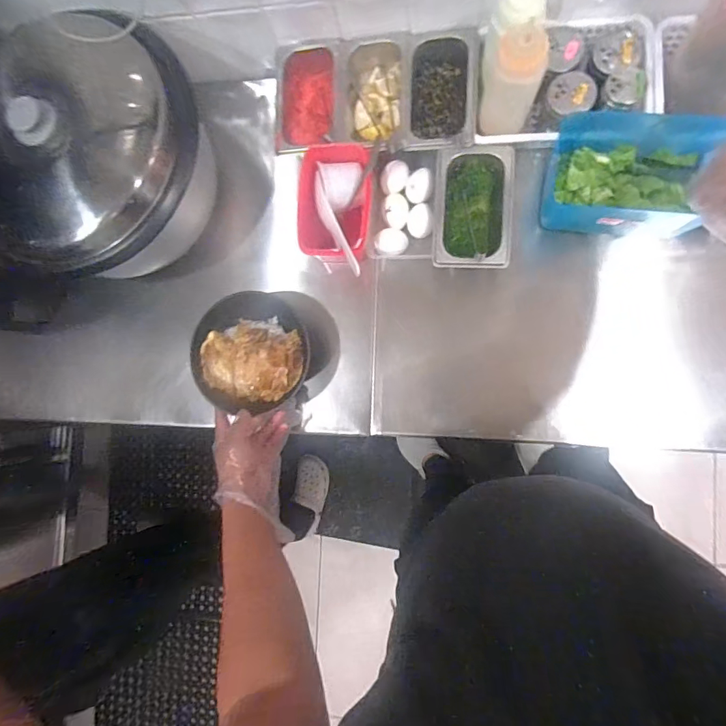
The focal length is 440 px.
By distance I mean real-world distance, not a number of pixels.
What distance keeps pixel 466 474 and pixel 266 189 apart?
0.981 meters

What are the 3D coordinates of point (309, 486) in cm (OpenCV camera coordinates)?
(-18.2, 41.7, 147.4)

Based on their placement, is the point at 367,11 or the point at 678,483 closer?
the point at 367,11

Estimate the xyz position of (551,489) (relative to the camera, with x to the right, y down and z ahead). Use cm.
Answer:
(21.3, 14.4, 49.5)

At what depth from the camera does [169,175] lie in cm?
60.3

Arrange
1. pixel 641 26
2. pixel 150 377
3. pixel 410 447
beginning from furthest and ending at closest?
pixel 410 447 → pixel 150 377 → pixel 641 26

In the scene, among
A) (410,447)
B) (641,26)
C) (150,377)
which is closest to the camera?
(641,26)

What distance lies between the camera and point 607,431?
1.596 m

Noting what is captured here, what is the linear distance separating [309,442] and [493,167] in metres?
1.052

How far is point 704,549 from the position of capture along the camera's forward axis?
1371 millimetres

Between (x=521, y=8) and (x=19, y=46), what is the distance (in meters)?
0.621

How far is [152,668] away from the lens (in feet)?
3.072

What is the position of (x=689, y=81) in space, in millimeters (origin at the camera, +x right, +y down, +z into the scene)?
(444, -383, 592)

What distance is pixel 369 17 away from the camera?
626 mm

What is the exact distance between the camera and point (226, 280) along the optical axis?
2.773 feet

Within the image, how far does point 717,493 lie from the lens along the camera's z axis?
133.5cm

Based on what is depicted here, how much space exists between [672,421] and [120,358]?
1636 mm

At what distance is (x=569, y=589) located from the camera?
1.479ft

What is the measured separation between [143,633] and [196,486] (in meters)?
0.308

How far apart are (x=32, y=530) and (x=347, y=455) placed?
98.9 cm

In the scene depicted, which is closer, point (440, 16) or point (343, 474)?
point (440, 16)

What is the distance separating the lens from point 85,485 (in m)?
1.534
